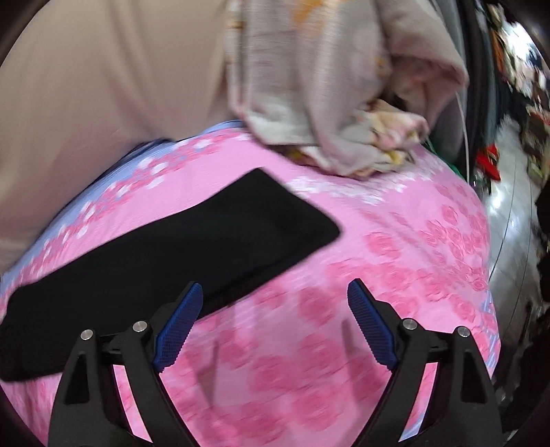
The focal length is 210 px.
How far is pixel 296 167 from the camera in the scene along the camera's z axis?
29.9 centimetres

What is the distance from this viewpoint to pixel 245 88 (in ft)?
1.07

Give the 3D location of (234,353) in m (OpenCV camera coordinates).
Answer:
(-0.026, 0.091, 0.126)

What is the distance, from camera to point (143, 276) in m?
0.19

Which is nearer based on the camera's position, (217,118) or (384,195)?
(384,195)

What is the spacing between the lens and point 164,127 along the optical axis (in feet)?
1.33

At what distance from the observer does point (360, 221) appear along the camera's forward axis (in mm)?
196

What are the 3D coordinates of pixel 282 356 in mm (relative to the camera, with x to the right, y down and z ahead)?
(7, 88, 121)

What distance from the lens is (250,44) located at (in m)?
0.25

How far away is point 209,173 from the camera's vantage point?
1.046 ft

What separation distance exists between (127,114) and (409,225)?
1.827 ft

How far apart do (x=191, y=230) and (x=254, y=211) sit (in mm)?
71

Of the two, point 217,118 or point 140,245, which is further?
point 217,118

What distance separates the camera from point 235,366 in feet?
0.39

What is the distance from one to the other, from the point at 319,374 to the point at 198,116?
0.50 metres

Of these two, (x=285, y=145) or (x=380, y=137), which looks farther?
(x=285, y=145)

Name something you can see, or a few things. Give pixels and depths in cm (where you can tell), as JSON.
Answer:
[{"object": "crumpled grey blanket", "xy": [337, 86], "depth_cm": 22.0}, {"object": "bed cover", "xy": [395, 261], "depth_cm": 15.5}, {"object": "pants", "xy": [193, 248], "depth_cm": 20.2}, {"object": "tiled floor", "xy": [516, 186]}]

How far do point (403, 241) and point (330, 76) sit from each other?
0.21 metres
